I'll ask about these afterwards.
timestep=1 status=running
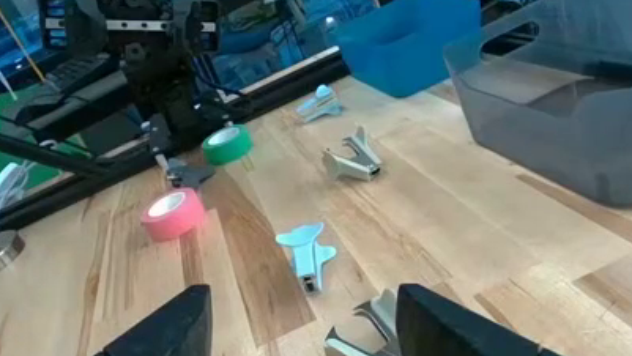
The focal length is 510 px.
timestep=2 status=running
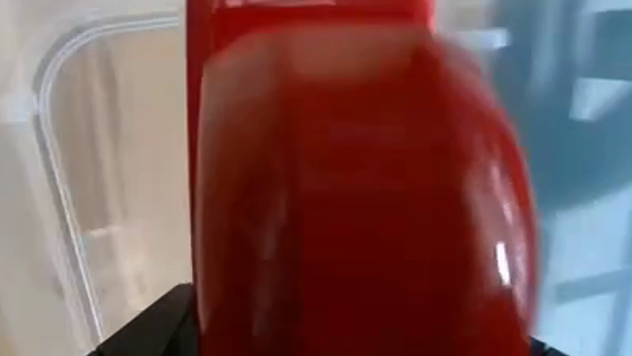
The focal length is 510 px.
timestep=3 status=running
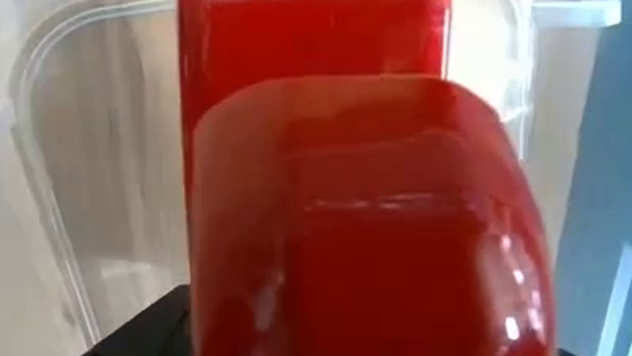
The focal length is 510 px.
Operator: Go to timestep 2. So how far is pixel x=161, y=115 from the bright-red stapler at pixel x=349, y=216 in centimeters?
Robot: Approx. 9.5 cm
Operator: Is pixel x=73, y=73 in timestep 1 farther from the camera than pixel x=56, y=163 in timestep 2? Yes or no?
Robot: Yes
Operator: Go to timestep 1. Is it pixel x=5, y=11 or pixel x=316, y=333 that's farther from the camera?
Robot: Pixel x=5, y=11
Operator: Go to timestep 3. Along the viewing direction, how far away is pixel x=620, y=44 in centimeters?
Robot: Approx. 14.4 cm
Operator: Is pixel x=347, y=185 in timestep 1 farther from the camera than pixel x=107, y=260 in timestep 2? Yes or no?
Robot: Yes
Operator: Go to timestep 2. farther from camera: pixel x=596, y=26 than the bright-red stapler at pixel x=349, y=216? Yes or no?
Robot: Yes
